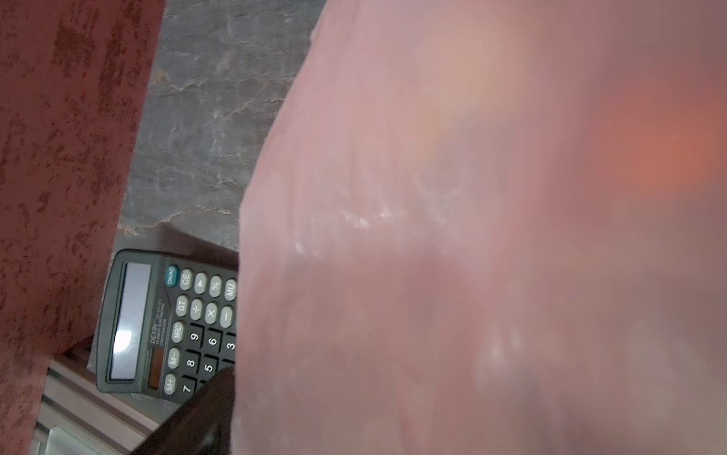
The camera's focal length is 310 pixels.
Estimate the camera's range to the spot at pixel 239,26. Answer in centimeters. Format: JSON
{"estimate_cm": 28.2}
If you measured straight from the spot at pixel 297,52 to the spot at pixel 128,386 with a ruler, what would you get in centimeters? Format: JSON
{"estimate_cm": 31.3}
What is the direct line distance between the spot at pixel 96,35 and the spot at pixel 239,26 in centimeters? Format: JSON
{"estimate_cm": 15.8}
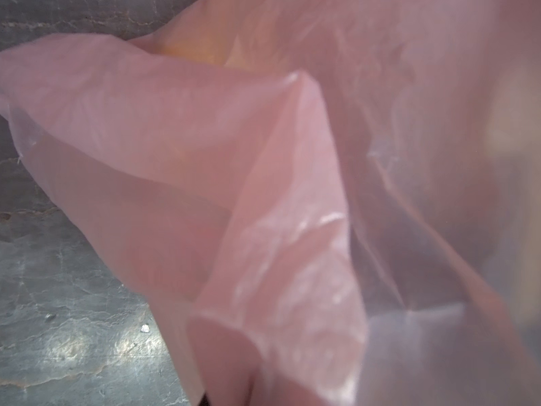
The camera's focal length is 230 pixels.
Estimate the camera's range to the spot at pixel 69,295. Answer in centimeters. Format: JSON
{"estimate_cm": 15.3}
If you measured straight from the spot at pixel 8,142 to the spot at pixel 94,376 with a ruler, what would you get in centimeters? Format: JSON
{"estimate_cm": 16.9}
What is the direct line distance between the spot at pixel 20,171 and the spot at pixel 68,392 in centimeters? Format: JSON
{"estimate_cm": 15.2}
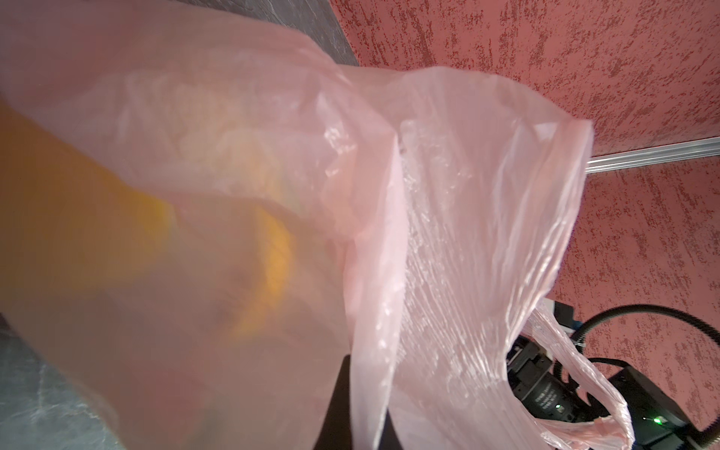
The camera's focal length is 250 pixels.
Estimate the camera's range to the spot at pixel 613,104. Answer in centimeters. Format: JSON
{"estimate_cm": 57.8}
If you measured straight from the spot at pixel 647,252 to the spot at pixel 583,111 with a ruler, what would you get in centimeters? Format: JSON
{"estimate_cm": 40.8}
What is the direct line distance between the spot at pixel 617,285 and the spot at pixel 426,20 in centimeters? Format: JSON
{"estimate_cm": 80.0}
